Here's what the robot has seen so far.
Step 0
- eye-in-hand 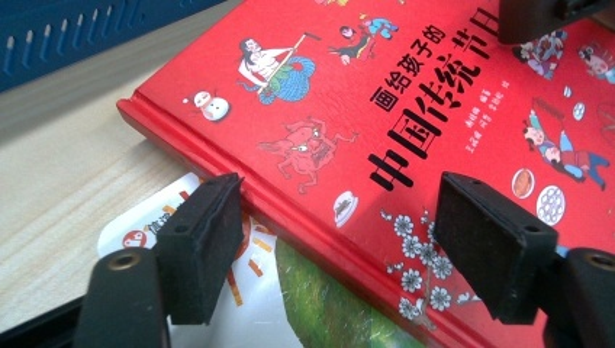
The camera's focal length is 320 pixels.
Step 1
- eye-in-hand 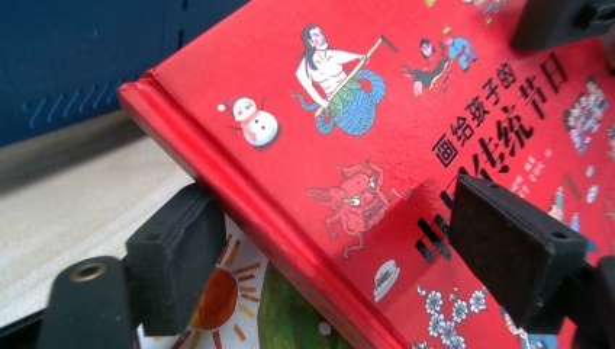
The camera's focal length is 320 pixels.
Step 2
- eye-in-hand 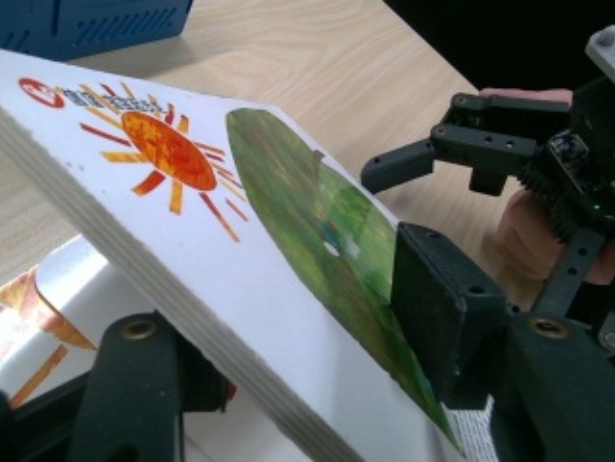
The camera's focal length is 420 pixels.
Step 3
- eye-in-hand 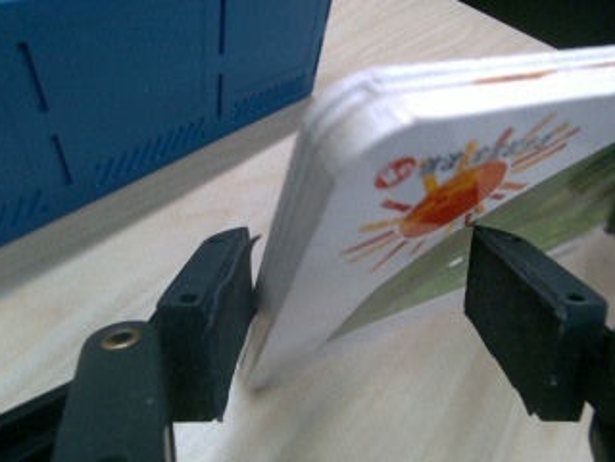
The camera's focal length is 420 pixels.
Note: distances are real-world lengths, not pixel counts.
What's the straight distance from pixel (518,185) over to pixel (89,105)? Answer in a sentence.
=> The distance of pixel (518,185) from pixel (89,105) is about 15.4 centimeters.
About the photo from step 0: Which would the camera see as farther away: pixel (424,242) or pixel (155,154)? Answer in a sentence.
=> Of the pair pixel (424,242) and pixel (155,154), the one farther out is pixel (155,154).
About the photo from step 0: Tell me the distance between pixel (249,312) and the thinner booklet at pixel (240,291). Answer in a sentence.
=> The estimated distance from the thinner booklet at pixel (240,291) to pixel (249,312) is 0.8 centimeters.
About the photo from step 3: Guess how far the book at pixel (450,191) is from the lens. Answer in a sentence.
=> From where the picture was taken, the book at pixel (450,191) is about 9.3 centimeters away.
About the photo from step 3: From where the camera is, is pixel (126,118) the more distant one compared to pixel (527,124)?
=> Yes.
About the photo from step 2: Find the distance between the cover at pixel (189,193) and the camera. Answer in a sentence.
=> Along the camera's viewing axis, the cover at pixel (189,193) is 7.5 centimeters out.
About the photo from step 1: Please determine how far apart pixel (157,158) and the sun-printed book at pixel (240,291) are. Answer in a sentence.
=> The Euclidean distance from pixel (157,158) to the sun-printed book at pixel (240,291) measures 8.1 centimeters.
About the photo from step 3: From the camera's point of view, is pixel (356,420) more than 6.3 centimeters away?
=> Yes.
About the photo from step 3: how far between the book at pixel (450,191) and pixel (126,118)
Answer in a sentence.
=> The distance of the book at pixel (450,191) from pixel (126,118) is about 14.4 centimeters.
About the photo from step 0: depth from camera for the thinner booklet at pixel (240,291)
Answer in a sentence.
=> The range from the camera to the thinner booklet at pixel (240,291) is 10.0 centimeters.
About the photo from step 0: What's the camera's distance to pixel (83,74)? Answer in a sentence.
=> In camera coordinates, pixel (83,74) has a depth of 13.8 centimeters.
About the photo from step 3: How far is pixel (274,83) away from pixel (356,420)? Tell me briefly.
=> Straight-line distance, pixel (274,83) to pixel (356,420): 18.7 centimeters.
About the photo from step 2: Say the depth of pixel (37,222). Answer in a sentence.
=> The camera is separated from pixel (37,222) by 13.9 centimeters.
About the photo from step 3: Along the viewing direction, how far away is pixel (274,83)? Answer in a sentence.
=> Measured from the camera, pixel (274,83) is 24.7 centimeters away.
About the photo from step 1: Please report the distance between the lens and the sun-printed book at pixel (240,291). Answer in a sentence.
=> The sun-printed book at pixel (240,291) has a depth from the camera of 11.9 centimeters.
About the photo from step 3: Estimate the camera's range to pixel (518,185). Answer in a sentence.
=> The distance between the lens and pixel (518,185) is 10.5 centimeters.
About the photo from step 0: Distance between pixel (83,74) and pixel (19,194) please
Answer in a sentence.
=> The estimated distance from pixel (19,194) to pixel (83,74) is 6.0 centimeters.
